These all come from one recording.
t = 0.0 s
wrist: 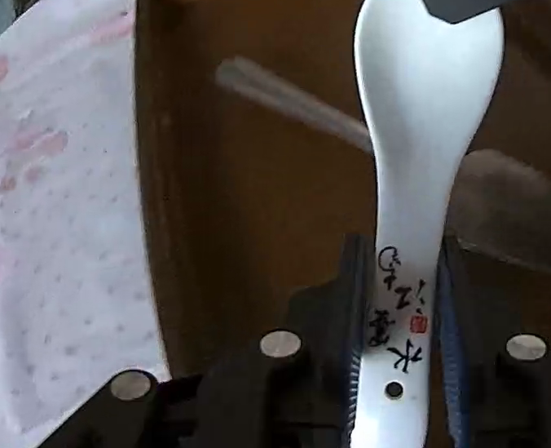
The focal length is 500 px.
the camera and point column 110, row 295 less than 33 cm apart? Yep.
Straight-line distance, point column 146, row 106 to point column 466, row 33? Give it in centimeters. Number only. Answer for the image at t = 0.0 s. 12.3
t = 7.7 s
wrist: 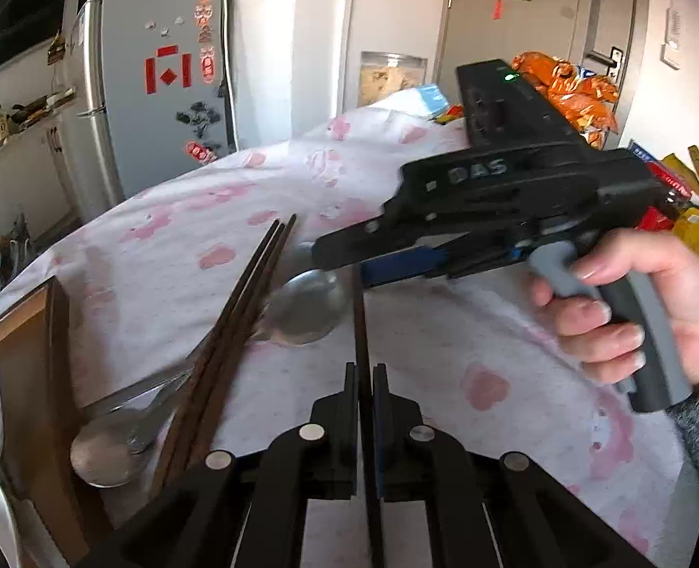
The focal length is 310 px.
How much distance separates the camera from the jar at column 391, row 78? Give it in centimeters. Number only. 35.2
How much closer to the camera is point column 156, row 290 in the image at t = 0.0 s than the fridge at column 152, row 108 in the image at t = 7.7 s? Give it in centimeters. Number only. 42.0
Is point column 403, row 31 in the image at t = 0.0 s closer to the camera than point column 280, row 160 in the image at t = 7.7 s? Yep.
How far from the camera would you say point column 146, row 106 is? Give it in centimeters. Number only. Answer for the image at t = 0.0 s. 19.0
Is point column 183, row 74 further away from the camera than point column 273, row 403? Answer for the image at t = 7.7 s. Yep.
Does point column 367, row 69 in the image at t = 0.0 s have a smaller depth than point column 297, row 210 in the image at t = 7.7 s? Yep.
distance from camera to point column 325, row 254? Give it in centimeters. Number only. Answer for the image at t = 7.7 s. 15.4
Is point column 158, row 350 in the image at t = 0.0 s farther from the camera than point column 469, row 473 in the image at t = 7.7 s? Yep.
